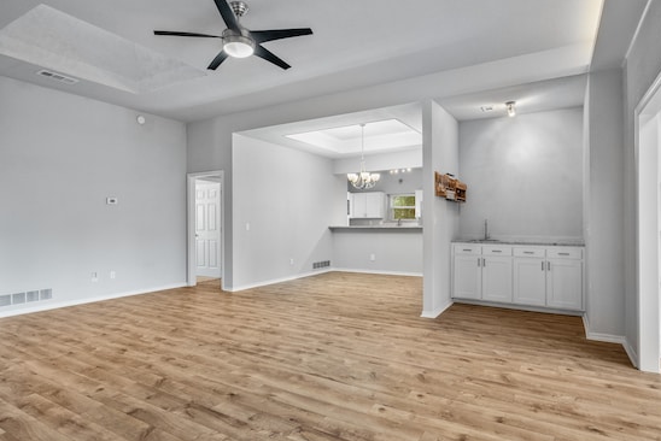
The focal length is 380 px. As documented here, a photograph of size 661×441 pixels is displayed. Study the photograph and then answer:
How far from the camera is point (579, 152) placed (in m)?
5.31

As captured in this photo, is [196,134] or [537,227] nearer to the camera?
[537,227]

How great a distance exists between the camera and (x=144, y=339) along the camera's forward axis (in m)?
3.81

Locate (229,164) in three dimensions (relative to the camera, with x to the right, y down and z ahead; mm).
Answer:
(-1737, -965, 6511)

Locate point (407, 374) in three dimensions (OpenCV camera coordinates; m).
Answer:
(0.60, 1.20, 2.92)

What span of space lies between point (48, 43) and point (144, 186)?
2.44m

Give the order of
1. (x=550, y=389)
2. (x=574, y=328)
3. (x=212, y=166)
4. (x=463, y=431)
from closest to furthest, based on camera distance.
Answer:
(x=463, y=431), (x=550, y=389), (x=574, y=328), (x=212, y=166)

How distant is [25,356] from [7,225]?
7.82 ft

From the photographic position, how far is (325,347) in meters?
3.55

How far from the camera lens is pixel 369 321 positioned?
14.8 ft

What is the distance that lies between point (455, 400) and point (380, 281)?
16.4ft

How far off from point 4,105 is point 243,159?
3254 mm

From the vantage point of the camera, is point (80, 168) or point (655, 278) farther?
point (80, 168)

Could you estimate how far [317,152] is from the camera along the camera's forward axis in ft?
27.9

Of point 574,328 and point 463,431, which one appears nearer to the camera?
point 463,431

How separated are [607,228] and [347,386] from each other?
10.1 feet

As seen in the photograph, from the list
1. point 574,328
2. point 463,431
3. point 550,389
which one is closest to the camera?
point 463,431

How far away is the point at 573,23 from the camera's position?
3.45 m

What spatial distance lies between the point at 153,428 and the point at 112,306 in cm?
379

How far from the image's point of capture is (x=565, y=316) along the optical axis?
15.7ft

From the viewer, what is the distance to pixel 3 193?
4824mm

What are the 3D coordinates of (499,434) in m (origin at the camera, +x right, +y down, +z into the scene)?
(0.94, 1.18, 2.07)

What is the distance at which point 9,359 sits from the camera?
323 centimetres
